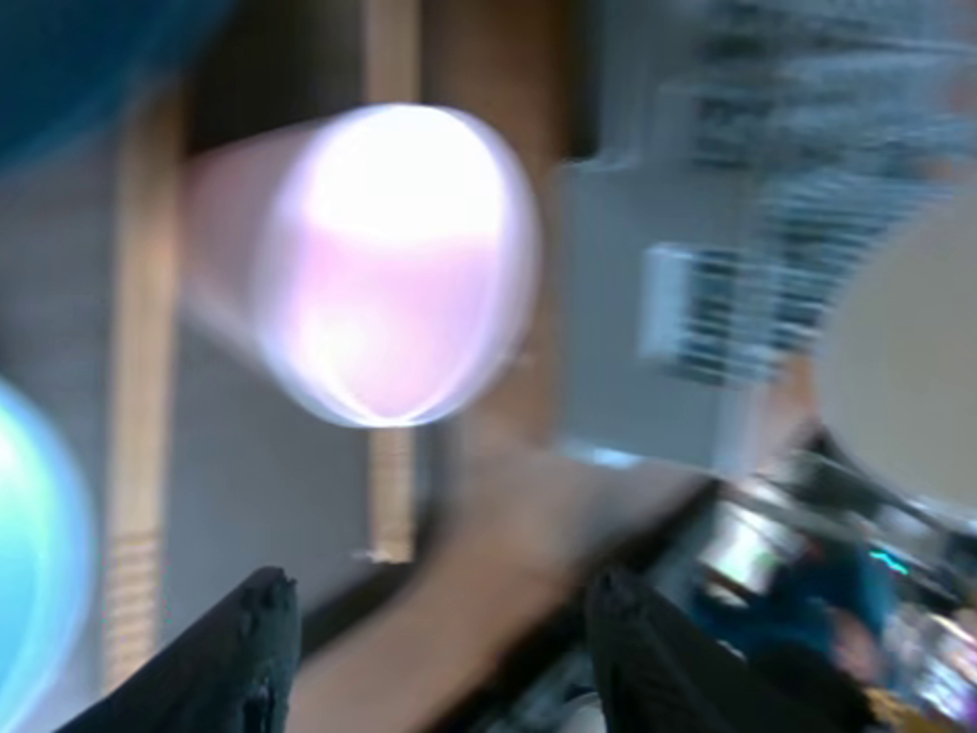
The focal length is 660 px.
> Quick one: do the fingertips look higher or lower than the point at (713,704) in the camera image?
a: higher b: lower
a
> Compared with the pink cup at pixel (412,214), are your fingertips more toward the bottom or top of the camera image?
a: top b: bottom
b
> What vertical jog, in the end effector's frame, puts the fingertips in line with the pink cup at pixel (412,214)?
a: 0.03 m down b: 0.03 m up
b
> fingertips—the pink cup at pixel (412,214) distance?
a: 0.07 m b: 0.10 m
b
